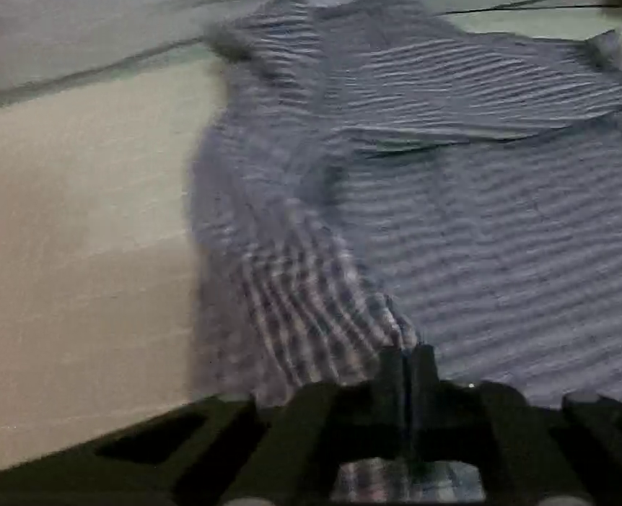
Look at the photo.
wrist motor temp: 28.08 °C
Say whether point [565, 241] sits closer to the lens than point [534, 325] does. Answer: No
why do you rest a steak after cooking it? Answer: Resting lets the juices settle so less runs out when you cut it.
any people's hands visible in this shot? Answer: No, there are no hands in view.
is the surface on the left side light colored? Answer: Yes, it's a pale cream or beige color.
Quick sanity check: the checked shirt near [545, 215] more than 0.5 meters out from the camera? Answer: No
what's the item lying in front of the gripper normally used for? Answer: Wearing on the upper body
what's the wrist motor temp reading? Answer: The wrist motor temperature is 28.08 °C.
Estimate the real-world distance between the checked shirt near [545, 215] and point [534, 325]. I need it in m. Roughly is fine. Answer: 0.09 meters
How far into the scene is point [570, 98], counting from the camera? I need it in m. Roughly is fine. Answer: 0.41 meters
